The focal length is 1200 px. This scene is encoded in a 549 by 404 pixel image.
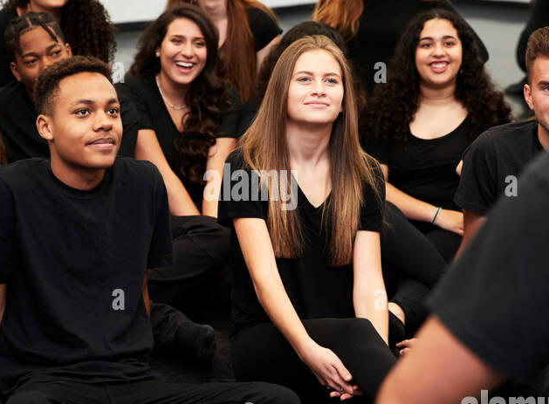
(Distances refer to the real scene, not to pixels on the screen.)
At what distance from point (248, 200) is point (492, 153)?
654 millimetres

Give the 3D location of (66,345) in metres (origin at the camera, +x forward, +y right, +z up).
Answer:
(2.58, -0.45, -0.31)

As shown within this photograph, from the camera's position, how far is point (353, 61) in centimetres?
460

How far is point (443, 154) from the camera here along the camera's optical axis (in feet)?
13.2

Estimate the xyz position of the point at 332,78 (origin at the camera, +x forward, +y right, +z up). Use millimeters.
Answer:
(3101, 148, 316)

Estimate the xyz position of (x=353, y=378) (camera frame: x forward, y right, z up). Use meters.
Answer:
(2.76, 0.18, -0.41)

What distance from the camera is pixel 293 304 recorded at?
9.99 ft

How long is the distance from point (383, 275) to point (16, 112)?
1.40 metres

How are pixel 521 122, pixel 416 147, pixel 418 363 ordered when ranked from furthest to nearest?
1. pixel 416 147
2. pixel 521 122
3. pixel 418 363

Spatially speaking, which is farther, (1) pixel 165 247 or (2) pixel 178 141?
(2) pixel 178 141

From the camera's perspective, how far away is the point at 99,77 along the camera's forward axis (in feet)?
9.06

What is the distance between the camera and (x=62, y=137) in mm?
2651

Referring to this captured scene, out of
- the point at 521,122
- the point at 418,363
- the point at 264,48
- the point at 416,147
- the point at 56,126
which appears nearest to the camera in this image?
the point at 418,363

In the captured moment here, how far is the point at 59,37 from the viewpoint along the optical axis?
4.03 meters

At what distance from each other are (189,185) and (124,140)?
1.30 feet

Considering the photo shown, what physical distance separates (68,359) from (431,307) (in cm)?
159

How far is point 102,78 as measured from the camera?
277 centimetres

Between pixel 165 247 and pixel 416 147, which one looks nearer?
pixel 165 247

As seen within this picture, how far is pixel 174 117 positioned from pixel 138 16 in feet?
19.5

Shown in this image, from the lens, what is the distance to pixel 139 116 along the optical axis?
159 inches

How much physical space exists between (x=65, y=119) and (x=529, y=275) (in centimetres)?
176

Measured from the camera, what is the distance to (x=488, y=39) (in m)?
10.6

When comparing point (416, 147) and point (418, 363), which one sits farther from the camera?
point (416, 147)
